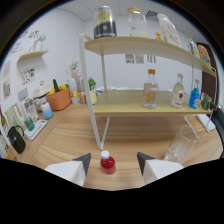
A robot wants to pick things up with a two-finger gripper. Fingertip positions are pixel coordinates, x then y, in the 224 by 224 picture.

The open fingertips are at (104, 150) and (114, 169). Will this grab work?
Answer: Yes

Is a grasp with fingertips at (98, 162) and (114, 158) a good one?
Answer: Yes

